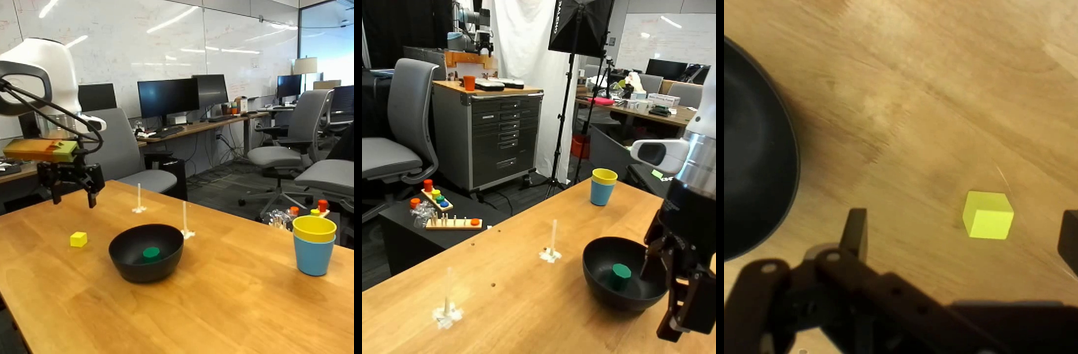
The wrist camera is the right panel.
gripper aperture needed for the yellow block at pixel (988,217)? Looks like 0.043 m.
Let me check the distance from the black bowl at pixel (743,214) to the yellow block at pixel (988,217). I get 0.200 m.
